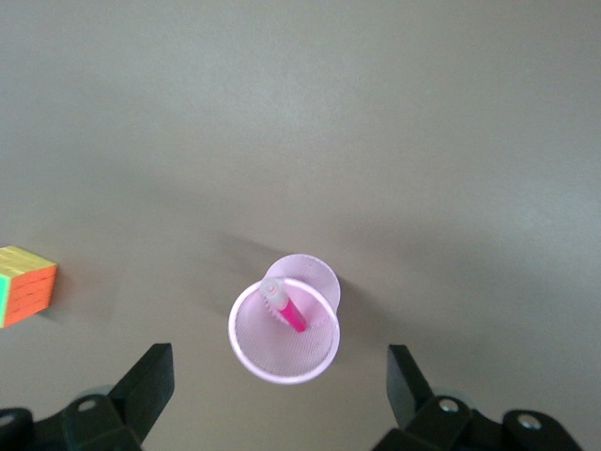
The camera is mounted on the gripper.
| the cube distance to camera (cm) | 38.8 |
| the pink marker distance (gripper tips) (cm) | 11.3 |
